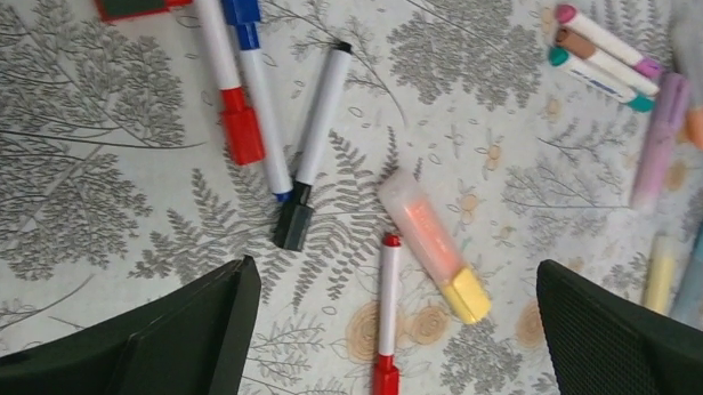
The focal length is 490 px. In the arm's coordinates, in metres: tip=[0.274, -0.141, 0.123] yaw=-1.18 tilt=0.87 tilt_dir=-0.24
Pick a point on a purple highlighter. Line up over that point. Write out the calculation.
Purple highlighter: pixel (672, 97)
Going straight down, the gripper lands at: (265, 201)
Gap right in the image ≈ 0.337 m
Gap up in the image ≈ 0.051 m
Image right, in the arm's axes = (cos(yaw), sin(yaw)) = (cos(-1.18), sin(-1.18)) = (0.381, -0.925)
Image up, in the arm's axes = (-sin(yaw), cos(yaw)) = (0.925, 0.381)
Move = gap right × image right + gap up × image up = 0.337 × (0.381, -0.925) + 0.051 × (0.925, 0.381) = (0.176, -0.292) m
Goal = tip + move = (0.274, -0.141) + (0.176, -0.292) = (0.450, -0.433) m
Distance to move = √(0.176² + (-0.292)²) = 0.341 m
Lined up before moving (within 0.02 m)? 0.341 ≥ 0.02, so no
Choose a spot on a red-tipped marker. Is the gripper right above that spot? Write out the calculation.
Red-tipped marker: pixel (384, 369)
Going straight down, the gripper lands at: (265, 201)
Gap right in the image ≈ 0.063 m
Gap up in the image ≈ -0.108 m
Image right, in the arm's axes = (cos(yaw), sin(yaw)) = (cos(-1.18), sin(-1.18)) = (0.381, -0.925)
Image up, in the arm's axes = (-sin(yaw), cos(yaw)) = (0.925, 0.381)
Move = gap right × image right + gap up × image up = 0.063 × (0.381, -0.925) + (-0.108) × (0.925, 0.381) = (-0.076, -0.099) m
Goal = tip + move = (0.274, -0.141) + (-0.076, -0.099) = (0.198, -0.240) m
Distance to move = √((-0.076)² + (-0.099)²) = 0.125 m
Lined up (within 0.02 m)? 0.125 ≥ 0.02, so no
